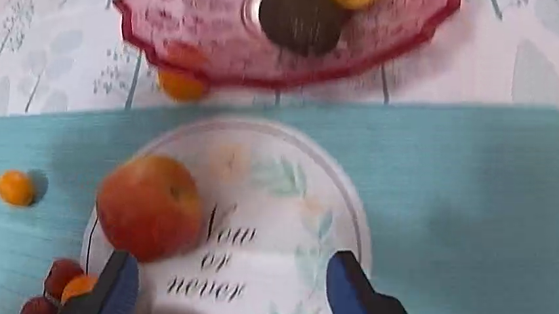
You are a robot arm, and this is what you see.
Input: Edge to edge, how wide is the red apple at pixel (148, 204)? Reply in plain English.
Output: Something like 2.5 inches.
Input: How far into the scene is the red apple at pixel (148, 204), counting from the camera? Reply in plain English.
Output: It's roughly 8.8 inches from the lens.
